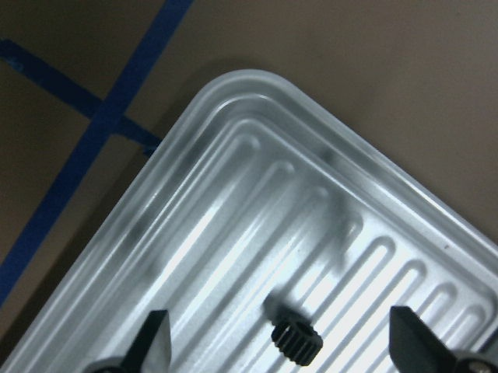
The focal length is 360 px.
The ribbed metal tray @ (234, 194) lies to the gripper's left.
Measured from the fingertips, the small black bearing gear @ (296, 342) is 0.5 inches away.
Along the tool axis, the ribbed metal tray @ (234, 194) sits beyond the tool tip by 0.4 inches.
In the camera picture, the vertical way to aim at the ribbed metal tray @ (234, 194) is up.
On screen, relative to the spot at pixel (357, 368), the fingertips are higher.
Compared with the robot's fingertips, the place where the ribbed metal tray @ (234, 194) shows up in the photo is higher.
